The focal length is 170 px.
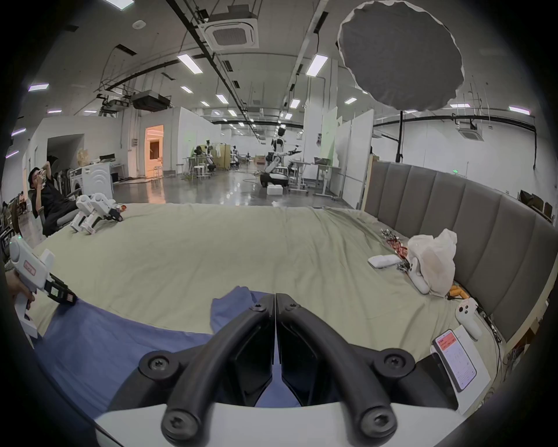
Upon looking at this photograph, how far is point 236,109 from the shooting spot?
598.4 centimetres

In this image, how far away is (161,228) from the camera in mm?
568

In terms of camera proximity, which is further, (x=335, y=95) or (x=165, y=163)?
(x=165, y=163)

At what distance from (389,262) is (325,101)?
20.598ft

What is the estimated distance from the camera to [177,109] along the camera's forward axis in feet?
15.52

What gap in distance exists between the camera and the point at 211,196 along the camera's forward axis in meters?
3.15

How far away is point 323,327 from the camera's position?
2.54 inches

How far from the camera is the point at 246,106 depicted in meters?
6.08

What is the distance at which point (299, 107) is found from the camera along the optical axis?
234.60 inches

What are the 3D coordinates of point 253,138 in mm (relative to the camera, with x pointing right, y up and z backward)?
(-1087, 3571, -6311)

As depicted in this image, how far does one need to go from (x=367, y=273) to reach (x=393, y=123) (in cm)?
882.1

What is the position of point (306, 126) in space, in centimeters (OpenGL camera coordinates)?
(94.2, 338.2, -507.0)

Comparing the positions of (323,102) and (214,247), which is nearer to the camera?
(214,247)

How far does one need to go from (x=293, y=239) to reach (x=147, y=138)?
8025 mm

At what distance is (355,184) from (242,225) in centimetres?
257.0

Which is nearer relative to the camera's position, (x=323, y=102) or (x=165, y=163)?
(x=323, y=102)

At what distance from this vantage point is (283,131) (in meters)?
3.62

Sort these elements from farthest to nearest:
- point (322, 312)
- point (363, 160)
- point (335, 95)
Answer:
point (335, 95) → point (363, 160) → point (322, 312)

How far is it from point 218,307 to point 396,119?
346.28 inches

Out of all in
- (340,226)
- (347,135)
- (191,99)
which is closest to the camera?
(340,226)

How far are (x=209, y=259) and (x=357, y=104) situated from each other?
27.085 feet

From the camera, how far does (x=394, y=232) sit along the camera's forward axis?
0.68 m

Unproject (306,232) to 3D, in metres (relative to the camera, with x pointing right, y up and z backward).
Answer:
(0.109, -0.033, -0.649)
